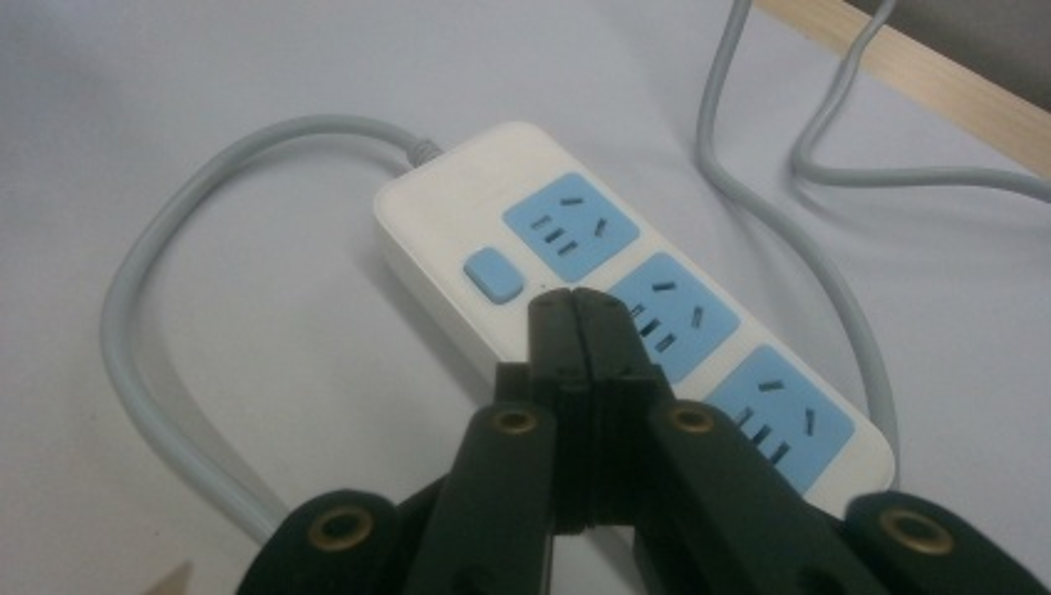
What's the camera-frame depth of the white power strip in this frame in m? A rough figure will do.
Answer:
0.18 metres
